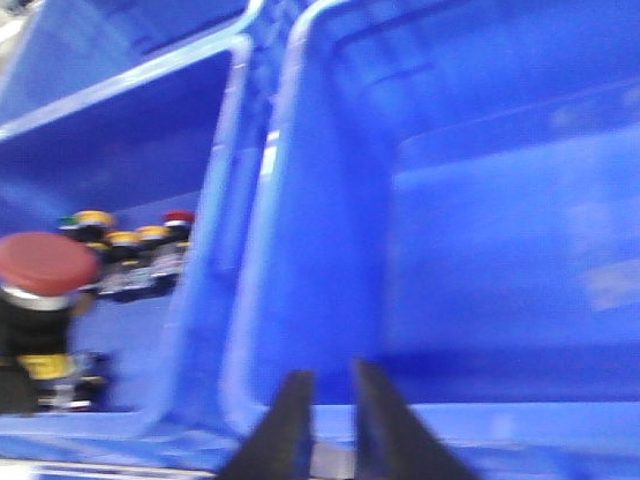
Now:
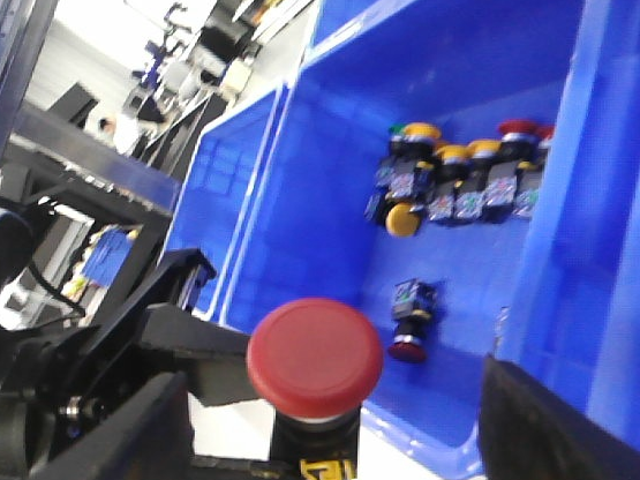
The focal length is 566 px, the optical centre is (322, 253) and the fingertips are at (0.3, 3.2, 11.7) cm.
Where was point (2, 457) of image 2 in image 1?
out of view
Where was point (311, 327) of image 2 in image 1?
[39, 246]
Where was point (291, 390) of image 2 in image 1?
[27, 274]
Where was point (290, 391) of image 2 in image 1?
[26, 275]
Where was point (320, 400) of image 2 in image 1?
[47, 282]
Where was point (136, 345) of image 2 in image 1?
out of view
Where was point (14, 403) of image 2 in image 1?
out of view
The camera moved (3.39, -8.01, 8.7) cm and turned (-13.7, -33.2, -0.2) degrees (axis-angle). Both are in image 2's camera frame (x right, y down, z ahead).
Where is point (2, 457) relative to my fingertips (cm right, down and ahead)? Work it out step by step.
Match in image 1: out of view, so can't triangulate
Depth by eye ≈ 19.7 cm
Right of the camera ≈ -11.0 cm
Down from the camera ≈ 7.0 cm
Offset = (right, down, depth) - fingertips = (-11.0, 7.0, 19.7) - (0.3, 3.2, 11.7) = (-11.3, 3.8, 8.0) cm
Would the fingertips close on that exact spot? no
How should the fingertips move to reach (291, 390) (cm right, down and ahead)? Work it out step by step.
Match in image 1: (27, 274)
Lens distortion: small
Without the rotation = (27, 274) rotated by (13.7, 33.2, 0.2) degrees = (378, 138)
Parallax in y = 138 - 390 = -252 px
Pixels from centre = 138 - 253 = -115 px
Depth = (focal length · move down - pixels from centre · move ahead) / parallax = (566 · (-8.01) - (-115) · 8.7) / (-252) = (-4533.66 - (-1000.5)) / (-252) = -3533.16 / (-252) = 14.0 cm
Right of the camera = (x - centre x) · depth / focal length = (291 - 322) · 14.0 / 566 = -0.8 cm
Down from the camera = (y - centre y) · depth / focal length = (390 - 253) · 14.0 / 566 = 3.4 cm
Offset = (right, down, depth) - fingertips = (-0.8, 3.4, 14.0) - (0.3, 3.2, 11.7) = (-1.1, 0.2, 2.3) cm
Would the fingertips close on that exact spot? no
